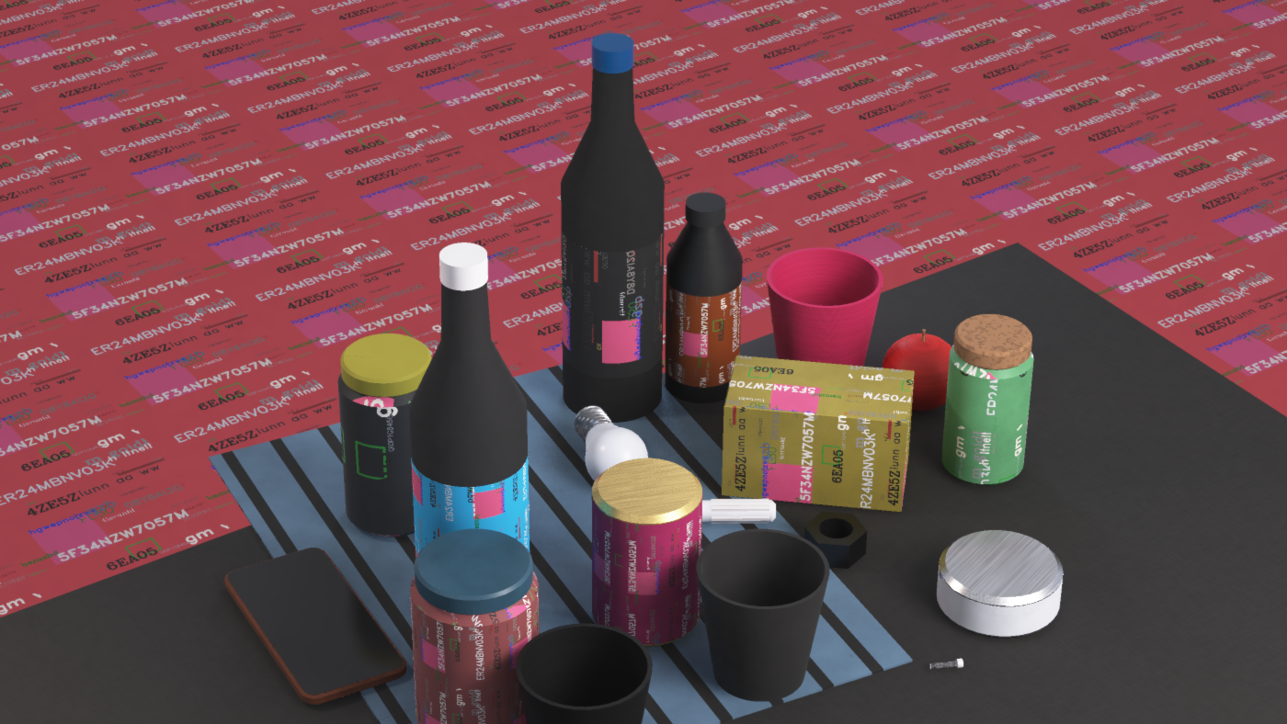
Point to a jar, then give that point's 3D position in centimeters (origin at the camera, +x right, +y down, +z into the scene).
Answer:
(472, 627), at (-10.7, 16.5, 179.3)

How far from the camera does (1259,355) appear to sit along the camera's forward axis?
12.932ft

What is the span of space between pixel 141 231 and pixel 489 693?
98.29 inches

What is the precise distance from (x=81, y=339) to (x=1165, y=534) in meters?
2.218

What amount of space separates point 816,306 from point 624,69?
0.791 feet

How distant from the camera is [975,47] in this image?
4721 mm

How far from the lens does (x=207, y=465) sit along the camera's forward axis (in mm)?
3704

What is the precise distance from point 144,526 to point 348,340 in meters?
0.487

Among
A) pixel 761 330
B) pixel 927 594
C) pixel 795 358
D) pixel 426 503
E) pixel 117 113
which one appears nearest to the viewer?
pixel 426 503

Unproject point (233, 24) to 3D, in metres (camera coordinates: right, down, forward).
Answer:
(-0.682, -0.561, 4.774)

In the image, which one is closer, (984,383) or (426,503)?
(426,503)

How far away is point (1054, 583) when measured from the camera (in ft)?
6.427

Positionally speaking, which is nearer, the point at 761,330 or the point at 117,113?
the point at 761,330

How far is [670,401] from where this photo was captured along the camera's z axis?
2201 mm

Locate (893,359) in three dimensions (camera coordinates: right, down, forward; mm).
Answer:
(189, -2, 2173)

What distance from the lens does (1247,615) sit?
1.985 metres

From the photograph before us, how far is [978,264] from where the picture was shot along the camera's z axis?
237.8 centimetres

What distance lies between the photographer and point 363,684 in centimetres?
190.3
